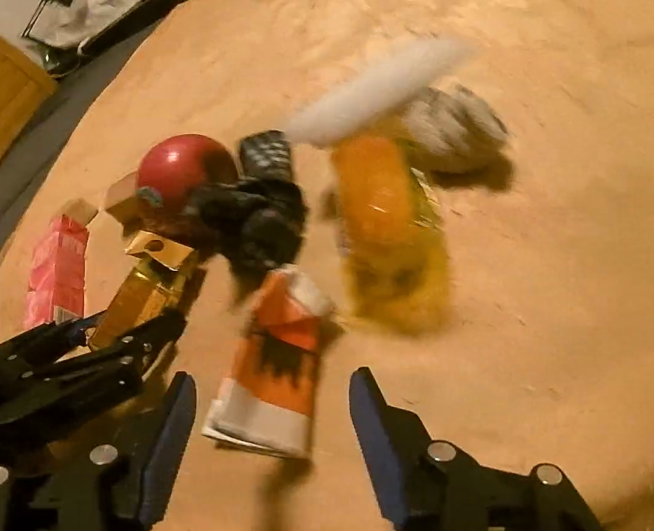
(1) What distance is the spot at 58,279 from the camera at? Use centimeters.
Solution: The spot at 58,279 sits about 28.2 cm away.
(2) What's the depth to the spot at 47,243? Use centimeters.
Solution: Its depth is about 31.1 cm.
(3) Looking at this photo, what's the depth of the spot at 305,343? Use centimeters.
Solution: The depth is 17.3 cm.
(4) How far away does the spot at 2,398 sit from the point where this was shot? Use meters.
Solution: Estimated at 0.121 m.
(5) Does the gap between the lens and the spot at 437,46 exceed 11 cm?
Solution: yes
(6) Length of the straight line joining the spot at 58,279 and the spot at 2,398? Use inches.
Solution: They're about 7.5 in apart.
